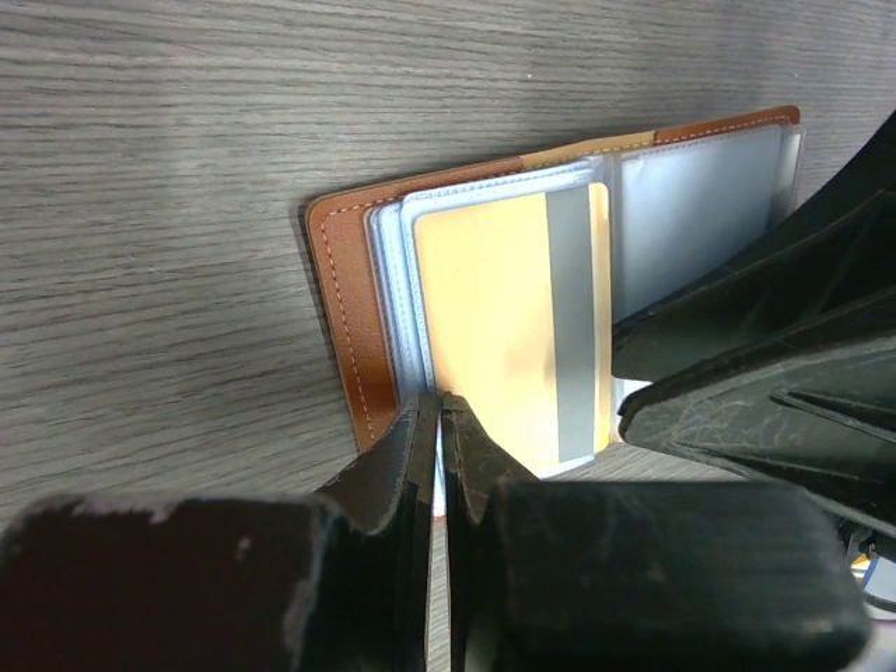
Should the TCP slide left or right to align with the orange-yellow credit card at pixel (490, 322)?
=> right
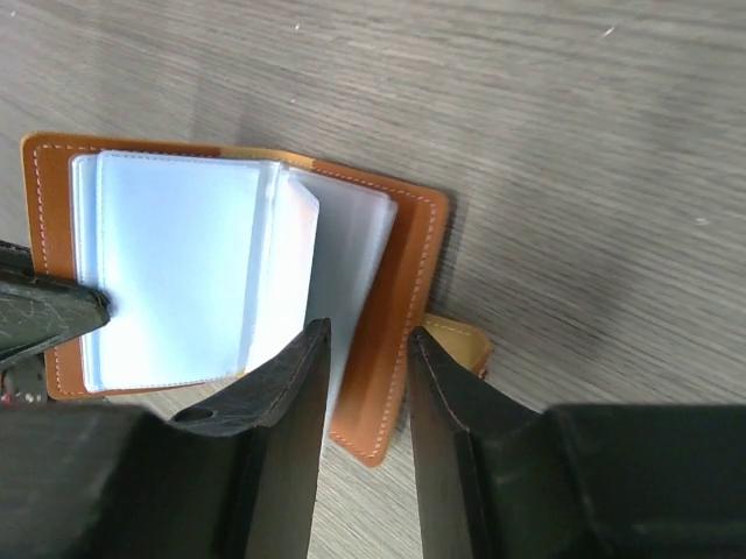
Should the TCP slide left or right to align with the tan credit card?
=> right
